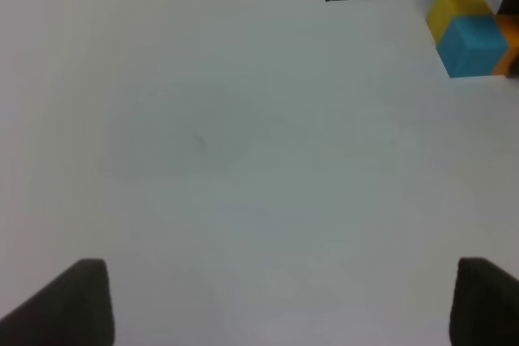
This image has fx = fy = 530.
In the gripper's frame, what is the left/right and up/down move toward the small matte yellow cube at (454, 0), in inches? -> 6.5 inches right, then 0.3 inches up
